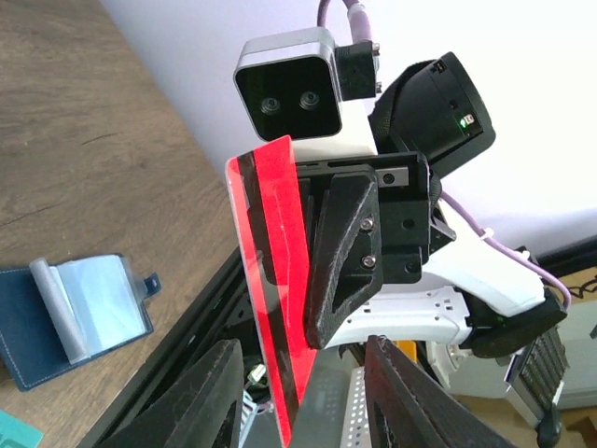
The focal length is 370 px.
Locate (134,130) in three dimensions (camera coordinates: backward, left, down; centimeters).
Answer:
(-55.5, 25.6, -14.8)

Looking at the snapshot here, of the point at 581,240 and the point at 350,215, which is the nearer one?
the point at 350,215

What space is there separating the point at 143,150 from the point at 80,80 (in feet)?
0.396

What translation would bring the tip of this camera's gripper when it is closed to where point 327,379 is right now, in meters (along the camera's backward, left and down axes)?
(-0.624, -0.050, 0.266)

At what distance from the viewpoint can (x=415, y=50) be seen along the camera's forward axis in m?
0.565

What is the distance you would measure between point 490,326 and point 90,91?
61.0 centimetres

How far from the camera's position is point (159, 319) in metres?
0.449

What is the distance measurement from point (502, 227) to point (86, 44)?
748mm

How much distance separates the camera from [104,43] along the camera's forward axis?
1.907ft

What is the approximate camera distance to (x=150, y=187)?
20.95 inches

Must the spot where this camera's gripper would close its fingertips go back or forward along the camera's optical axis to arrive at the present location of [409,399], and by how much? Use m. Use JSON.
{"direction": "back", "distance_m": 0.033}

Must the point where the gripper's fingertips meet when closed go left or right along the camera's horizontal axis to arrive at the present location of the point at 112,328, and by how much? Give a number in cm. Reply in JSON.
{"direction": "left", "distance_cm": 19.8}

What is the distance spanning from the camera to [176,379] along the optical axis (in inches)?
17.06

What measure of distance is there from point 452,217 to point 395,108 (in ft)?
0.463

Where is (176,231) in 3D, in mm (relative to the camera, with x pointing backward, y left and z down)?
(-540, 186, 6)

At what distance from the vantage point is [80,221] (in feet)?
1.357

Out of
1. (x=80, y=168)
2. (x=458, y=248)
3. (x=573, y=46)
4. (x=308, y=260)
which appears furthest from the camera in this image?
(x=573, y=46)

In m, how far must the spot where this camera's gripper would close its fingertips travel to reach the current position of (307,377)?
0.042

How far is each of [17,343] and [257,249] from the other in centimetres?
30.4

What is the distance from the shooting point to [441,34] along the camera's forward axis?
548 mm

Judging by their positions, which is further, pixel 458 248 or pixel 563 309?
pixel 563 309

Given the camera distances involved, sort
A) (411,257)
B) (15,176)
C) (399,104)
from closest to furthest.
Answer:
(411,257)
(399,104)
(15,176)

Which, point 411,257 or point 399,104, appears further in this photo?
point 399,104

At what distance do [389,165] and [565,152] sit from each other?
1.818 ft

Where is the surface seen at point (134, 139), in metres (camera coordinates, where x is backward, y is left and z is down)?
(-0.546, 0.252, -0.132)

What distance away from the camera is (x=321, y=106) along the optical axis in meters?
0.162

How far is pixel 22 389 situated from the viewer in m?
0.276
